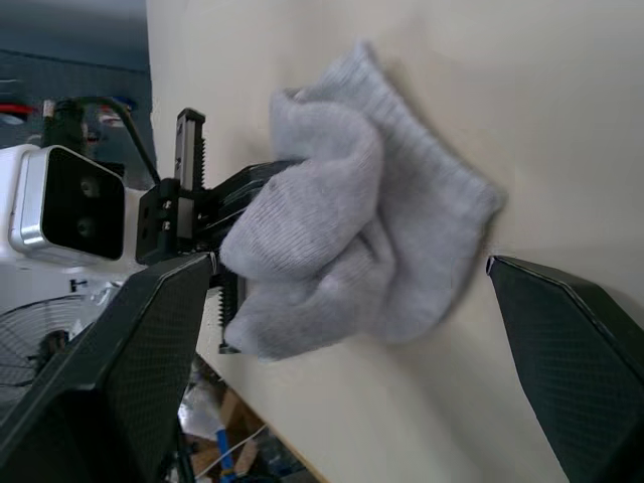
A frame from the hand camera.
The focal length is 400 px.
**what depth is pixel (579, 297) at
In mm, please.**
About 68 millimetres from the camera.

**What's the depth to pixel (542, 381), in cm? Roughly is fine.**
I'd estimate 8 centimetres.

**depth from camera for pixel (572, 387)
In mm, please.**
That's 69 millimetres.

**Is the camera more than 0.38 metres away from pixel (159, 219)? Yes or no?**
no

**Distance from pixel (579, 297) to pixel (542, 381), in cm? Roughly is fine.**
About 2 centimetres.

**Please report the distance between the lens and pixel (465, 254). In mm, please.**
102 millimetres, roughly.

